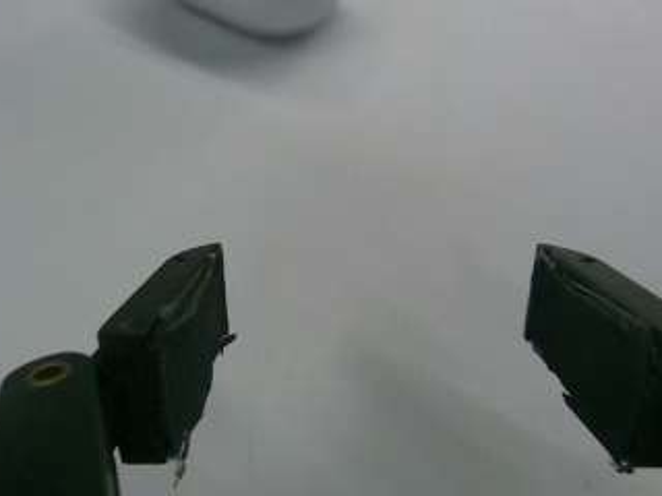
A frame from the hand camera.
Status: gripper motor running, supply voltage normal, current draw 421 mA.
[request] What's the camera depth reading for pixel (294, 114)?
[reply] That's 0.22 meters.
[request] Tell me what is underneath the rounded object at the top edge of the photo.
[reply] A plain pale grey surface.
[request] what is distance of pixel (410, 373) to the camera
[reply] Close to 0.15 meters.
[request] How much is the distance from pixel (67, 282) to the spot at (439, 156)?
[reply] It comes to 0.16 meters.
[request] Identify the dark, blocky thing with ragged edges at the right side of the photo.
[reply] It is one of the gripper's jaws.
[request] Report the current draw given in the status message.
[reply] The current draw is 421 mA.
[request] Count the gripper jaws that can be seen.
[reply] There are two gripper jaws in view.
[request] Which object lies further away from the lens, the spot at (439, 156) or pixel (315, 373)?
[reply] My answer is the spot at (439, 156).
